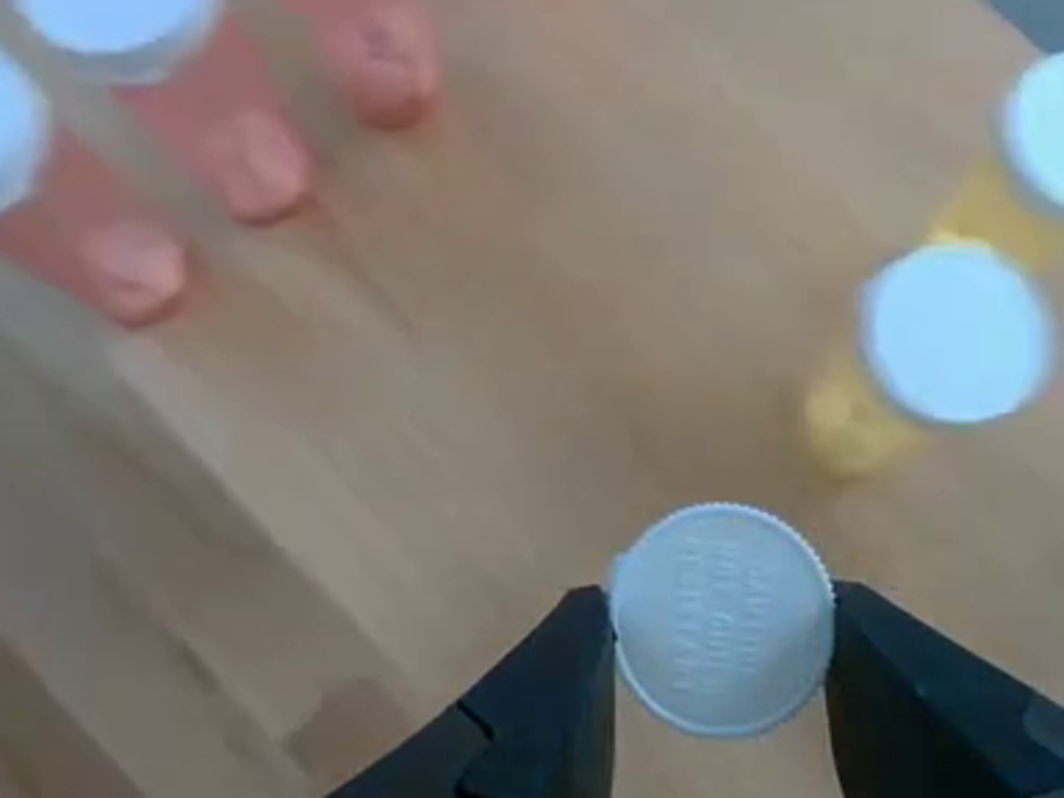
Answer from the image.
**Question:** To pick up the white cap seen at (719,580), how wide is it across? No need to be exact. Write numbers in words.
**Answer:** Twenty-four millimetres

**Question:** please estimate depth for the white cap seen at (719,580)
No need to be exact. Write numbers in words.
**Answer:** Ninety-eight millimetres

